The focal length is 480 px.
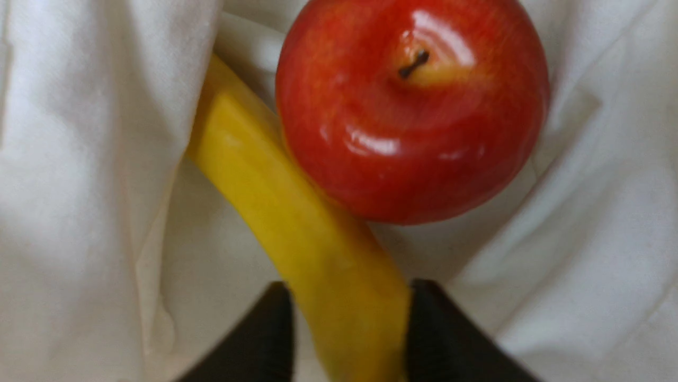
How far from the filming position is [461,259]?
0.169 m

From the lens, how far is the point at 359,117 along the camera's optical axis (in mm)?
116

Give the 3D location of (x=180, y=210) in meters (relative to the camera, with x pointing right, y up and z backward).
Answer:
(-0.063, -0.005, -0.187)

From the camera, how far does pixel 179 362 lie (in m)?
0.183

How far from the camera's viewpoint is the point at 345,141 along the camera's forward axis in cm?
11.6

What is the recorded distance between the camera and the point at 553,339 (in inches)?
5.34

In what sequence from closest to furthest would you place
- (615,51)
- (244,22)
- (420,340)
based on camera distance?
(420,340), (615,51), (244,22)

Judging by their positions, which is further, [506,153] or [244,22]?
[244,22]

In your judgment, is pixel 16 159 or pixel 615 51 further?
pixel 615 51

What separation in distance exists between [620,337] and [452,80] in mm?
84

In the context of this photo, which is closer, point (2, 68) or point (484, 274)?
point (2, 68)

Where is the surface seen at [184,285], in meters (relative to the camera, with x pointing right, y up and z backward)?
(-0.061, -0.034, -0.186)

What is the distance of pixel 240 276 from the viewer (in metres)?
0.187

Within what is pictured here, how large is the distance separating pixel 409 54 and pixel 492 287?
8.7 cm

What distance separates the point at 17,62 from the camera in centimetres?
10.5

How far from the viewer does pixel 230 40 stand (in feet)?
0.605

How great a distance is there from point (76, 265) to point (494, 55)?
11.4cm

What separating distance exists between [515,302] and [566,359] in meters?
0.025

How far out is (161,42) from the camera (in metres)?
0.118

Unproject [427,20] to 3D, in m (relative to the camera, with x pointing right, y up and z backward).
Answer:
(0.021, 0.042, -0.116)

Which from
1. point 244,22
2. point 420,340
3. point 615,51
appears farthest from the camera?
point 244,22

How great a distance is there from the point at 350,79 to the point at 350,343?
2.52 inches
